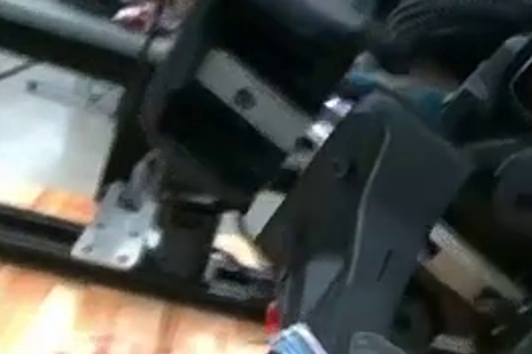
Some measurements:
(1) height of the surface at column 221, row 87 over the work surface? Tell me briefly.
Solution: It's 0.238 m up.
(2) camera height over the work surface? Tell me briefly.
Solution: It's 0.267 m up.
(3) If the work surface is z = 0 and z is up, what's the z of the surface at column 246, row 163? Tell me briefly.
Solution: Its height is 0.221 m.
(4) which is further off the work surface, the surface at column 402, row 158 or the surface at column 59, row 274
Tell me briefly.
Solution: The surface at column 402, row 158 is higher.
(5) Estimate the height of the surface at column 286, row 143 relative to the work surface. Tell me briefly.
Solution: Its height is 0.230 m.
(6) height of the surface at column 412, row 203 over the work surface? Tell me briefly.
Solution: Its height is 0.233 m.
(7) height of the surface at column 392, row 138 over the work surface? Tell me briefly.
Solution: Its height is 0.244 m.
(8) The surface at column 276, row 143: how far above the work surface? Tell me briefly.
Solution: It's 0.229 m up.
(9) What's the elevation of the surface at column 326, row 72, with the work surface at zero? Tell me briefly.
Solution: Its height is 0.250 m.
